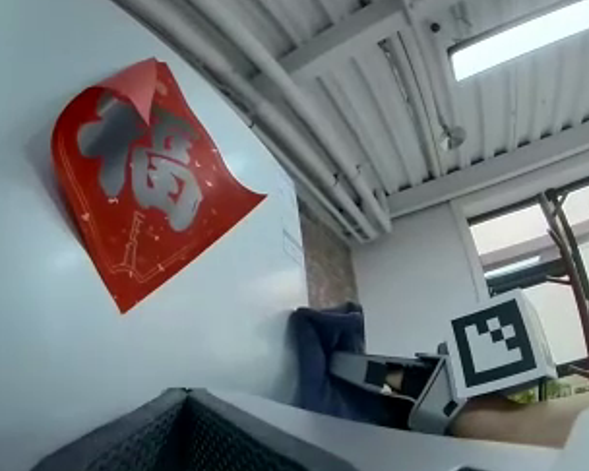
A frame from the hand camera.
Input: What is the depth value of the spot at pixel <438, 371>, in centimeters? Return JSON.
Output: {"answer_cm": 20.2}
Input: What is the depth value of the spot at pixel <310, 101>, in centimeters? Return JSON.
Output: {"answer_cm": 194.6}
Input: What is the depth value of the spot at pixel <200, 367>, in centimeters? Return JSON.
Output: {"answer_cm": 16.3}
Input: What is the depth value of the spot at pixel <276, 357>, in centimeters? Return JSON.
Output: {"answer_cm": 25.3}
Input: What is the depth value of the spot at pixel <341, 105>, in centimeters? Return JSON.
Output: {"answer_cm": 202.8}
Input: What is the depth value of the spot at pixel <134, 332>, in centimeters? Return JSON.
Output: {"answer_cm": 12.6}
